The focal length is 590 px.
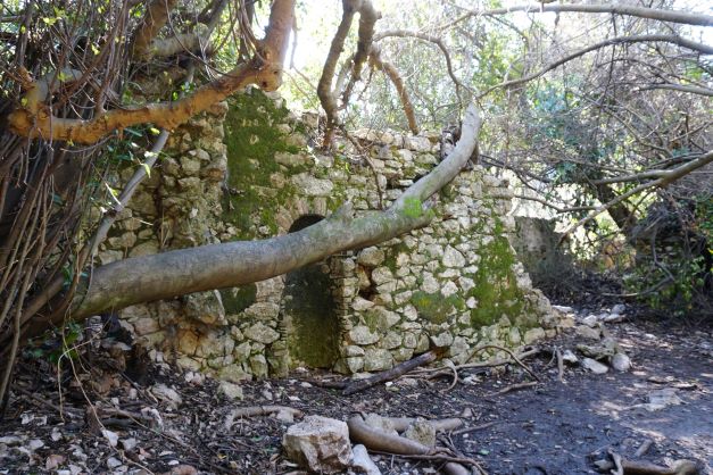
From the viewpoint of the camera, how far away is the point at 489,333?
6.15 m

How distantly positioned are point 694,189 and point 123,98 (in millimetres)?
7478

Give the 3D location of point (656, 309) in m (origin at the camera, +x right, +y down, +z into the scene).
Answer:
(4.44, 1.07, 8.77)

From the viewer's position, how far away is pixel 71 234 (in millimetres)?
3117

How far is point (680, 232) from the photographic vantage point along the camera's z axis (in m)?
9.14

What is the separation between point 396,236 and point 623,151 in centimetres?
450

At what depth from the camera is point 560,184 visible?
929 centimetres

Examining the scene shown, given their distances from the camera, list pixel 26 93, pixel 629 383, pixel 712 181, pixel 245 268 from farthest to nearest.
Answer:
pixel 712 181 → pixel 629 383 → pixel 245 268 → pixel 26 93

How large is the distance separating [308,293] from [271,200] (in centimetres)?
96

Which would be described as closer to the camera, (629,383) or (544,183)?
(629,383)

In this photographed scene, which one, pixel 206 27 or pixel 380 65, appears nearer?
pixel 206 27

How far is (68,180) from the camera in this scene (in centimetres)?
313

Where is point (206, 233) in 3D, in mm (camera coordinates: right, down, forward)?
(-1129, -30, 4461)

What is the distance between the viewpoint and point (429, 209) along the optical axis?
5789mm

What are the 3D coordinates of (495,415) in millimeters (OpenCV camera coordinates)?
(1103, 1414, 4715)

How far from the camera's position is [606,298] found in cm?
956

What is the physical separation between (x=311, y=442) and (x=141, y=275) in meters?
1.30

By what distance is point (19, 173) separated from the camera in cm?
268

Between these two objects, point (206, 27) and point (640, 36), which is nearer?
point (206, 27)

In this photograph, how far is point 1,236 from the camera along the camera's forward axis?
2916 millimetres

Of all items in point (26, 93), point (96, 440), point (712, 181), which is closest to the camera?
point (26, 93)

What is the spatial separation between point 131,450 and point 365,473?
124 centimetres

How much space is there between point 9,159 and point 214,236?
1984 mm
